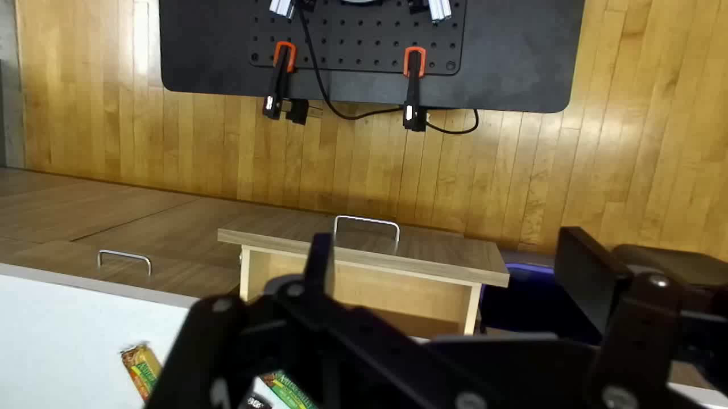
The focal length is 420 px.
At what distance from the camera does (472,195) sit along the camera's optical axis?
53.50 inches

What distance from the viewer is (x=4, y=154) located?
1.607 m

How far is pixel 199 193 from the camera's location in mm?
1519

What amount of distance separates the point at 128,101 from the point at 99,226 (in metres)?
0.690

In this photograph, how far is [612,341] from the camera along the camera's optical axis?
8.3cm

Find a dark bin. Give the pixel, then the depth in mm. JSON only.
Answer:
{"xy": [529, 300], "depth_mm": 963}

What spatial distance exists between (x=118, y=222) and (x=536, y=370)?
3.815 ft

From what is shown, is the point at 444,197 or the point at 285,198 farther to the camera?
the point at 285,198

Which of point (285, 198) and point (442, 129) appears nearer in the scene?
point (442, 129)

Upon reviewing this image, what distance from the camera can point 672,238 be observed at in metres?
1.280

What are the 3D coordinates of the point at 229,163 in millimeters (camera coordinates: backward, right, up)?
(-1480, -493, 130)

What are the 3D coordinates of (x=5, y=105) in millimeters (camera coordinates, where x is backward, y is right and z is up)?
(-1570, -1370, 357)

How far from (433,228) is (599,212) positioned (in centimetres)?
51.7

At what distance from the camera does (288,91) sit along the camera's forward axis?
61.4 centimetres

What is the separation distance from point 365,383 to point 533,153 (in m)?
1.339

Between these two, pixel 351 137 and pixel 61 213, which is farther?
pixel 351 137

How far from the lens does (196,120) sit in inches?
57.87

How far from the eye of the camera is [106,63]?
1484 mm
